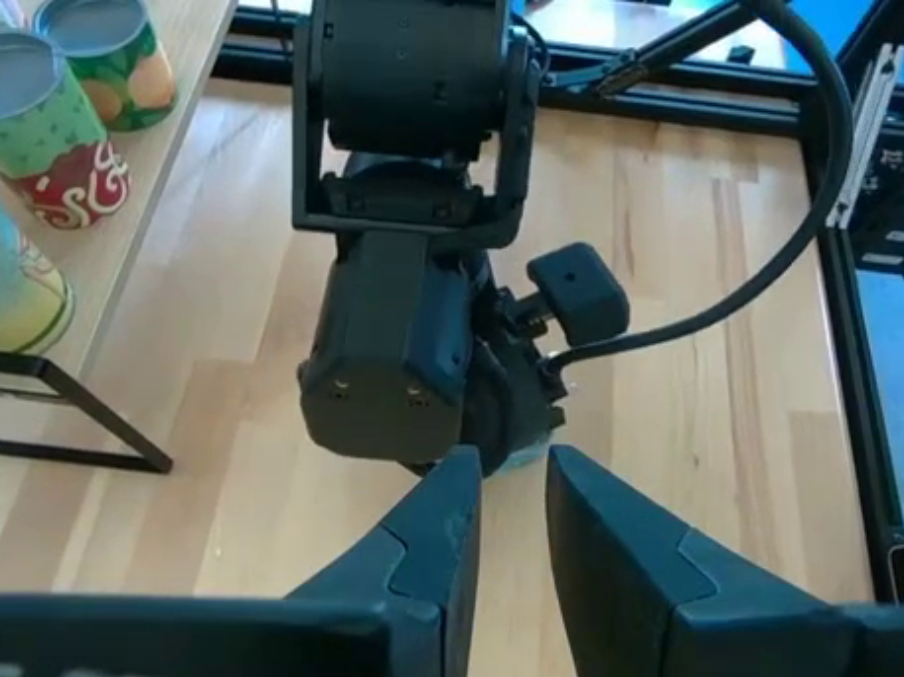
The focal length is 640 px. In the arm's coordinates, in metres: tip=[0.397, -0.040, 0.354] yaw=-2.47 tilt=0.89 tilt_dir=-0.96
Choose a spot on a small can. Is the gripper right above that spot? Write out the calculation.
Small can: at (99, 30)
Spot straight below the gripper: (422, 673)
Error right in the image ≈ -0.208 m
Error up in the image ≈ 0.320 m
Image right, in the arm's axes = (cos(yaw), sin(yaw)) = (cos(-2.47), sin(-2.47)) = (-0.783, -0.622)
Image up, in the arm's axes = (-sin(yaw), cos(yaw)) = (0.622, -0.783)
Move = error right × image right + error up × image up = -0.208 × (-0.783, -0.622) + 0.320 × (0.622, -0.783) = (0.362, -0.121) m
Target = tip + move = (0.397, -0.040) + (0.362, -0.121) = (0.759, -0.161) m
Length of the move = √(0.362² + (-0.121)²) = 0.382 m
Lined up (within 0.02 m)? 0.382 ≥ 0.02, so no
